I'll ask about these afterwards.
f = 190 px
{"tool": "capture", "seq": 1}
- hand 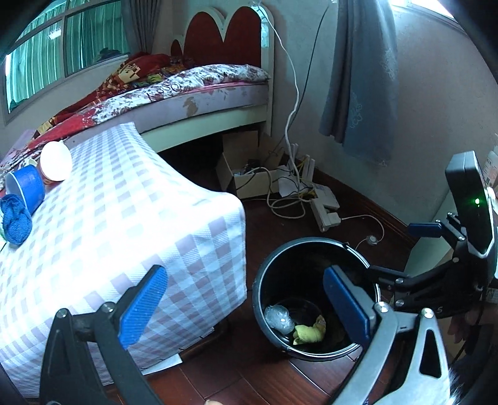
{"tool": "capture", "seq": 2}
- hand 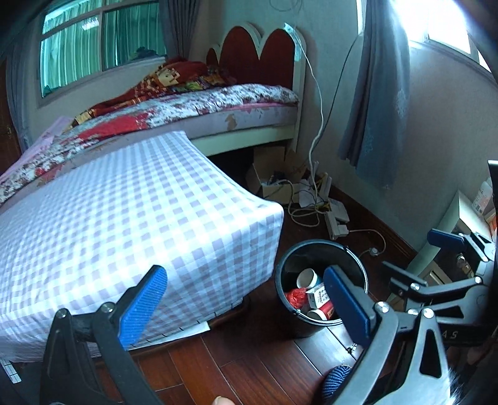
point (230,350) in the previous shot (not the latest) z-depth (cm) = 40.2
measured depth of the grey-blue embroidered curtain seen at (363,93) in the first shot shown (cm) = 39.8
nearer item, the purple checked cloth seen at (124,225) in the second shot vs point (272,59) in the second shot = purple checked cloth seen at (124,225) in the second shot
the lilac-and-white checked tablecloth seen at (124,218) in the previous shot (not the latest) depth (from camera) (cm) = 13.8
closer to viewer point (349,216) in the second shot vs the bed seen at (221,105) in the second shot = bed seen at (221,105) in the second shot
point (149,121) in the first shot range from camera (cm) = 55.8
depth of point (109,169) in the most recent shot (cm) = 42.4
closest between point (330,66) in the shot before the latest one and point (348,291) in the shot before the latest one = point (348,291) in the shot before the latest one
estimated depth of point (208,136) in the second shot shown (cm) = 78.2
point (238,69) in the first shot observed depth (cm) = 67.5
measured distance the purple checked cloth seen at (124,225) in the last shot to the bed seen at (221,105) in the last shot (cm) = 67.9
